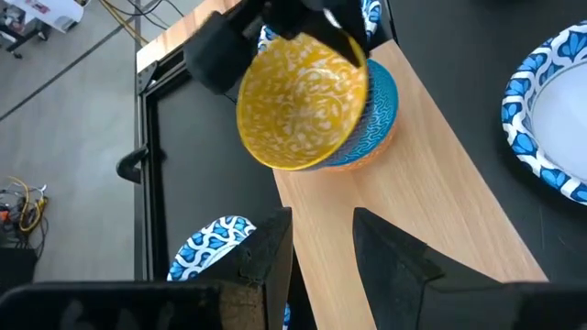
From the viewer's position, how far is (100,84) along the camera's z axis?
2438 millimetres

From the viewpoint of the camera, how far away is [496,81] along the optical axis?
1.073ft

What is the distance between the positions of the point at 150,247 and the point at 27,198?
2685mm

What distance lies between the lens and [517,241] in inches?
9.52

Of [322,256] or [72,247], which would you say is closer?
[322,256]

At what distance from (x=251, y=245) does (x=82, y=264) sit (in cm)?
227.6

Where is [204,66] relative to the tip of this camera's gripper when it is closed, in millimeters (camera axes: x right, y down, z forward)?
(-65, -80, 69)

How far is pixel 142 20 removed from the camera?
238.2 centimetres

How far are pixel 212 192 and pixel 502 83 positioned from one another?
1.325ft

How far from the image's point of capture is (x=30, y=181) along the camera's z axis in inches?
95.46

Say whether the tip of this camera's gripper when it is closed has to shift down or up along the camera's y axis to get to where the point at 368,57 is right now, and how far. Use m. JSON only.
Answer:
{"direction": "up", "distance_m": 0.108}

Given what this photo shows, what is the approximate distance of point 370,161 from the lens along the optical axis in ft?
1.042

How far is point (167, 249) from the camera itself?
46.6 centimetres

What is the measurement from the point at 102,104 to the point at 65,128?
44.5 centimetres

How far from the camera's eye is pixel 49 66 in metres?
2.962

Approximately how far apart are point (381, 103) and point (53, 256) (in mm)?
2515

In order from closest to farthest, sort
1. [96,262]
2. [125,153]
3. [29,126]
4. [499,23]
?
[499,23] < [96,262] < [125,153] < [29,126]

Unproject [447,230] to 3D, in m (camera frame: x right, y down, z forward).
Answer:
(0.136, 0.057, 0.267)

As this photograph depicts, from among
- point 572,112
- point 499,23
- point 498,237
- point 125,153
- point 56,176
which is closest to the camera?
point 498,237

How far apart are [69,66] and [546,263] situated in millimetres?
3625

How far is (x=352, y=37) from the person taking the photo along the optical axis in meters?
0.221

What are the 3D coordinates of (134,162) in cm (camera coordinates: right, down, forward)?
(-29.5, -1.0, 53.9)

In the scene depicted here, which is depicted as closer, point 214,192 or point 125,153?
point 214,192

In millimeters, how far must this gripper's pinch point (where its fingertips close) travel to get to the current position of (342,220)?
209

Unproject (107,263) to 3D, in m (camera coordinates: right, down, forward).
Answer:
(-1.117, 0.568, 1.746)

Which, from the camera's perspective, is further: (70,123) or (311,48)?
(70,123)

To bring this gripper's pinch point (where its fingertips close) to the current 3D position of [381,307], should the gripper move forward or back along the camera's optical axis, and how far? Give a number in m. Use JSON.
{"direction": "back", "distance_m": 0.030}
